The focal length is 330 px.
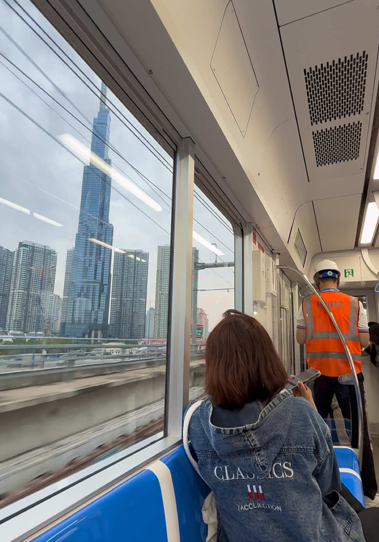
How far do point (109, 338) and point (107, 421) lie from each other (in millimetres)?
289

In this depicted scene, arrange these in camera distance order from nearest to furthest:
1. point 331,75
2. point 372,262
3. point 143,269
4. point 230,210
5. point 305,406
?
1. point 305,406
2. point 143,269
3. point 331,75
4. point 230,210
5. point 372,262

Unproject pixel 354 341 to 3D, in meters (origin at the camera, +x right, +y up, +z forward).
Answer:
(1.31, -0.56, 2.64)

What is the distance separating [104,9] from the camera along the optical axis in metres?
1.05

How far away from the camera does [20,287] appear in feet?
2.85

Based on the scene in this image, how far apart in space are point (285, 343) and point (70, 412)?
11.7ft

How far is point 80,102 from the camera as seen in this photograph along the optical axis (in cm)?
113

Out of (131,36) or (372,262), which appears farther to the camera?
(372,262)

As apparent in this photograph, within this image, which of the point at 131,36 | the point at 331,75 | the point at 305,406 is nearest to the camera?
the point at 305,406

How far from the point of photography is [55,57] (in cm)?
104

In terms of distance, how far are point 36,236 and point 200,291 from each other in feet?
3.80

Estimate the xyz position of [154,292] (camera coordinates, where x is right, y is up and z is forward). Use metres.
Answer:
(-0.16, -0.10, 1.48)

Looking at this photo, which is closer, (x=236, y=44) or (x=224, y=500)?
(x=224, y=500)

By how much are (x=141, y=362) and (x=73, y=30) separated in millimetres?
1200

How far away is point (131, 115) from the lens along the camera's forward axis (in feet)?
4.61

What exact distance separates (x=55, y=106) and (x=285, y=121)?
1.75 meters

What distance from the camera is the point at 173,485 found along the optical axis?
999 mm

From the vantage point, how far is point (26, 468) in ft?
2.84

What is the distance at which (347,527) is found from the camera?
0.95 metres

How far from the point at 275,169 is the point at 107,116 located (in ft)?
5.61

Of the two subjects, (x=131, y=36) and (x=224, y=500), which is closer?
(x=224, y=500)

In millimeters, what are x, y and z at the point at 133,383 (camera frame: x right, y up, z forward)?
(-221, -449, 1324)

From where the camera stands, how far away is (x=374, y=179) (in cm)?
321
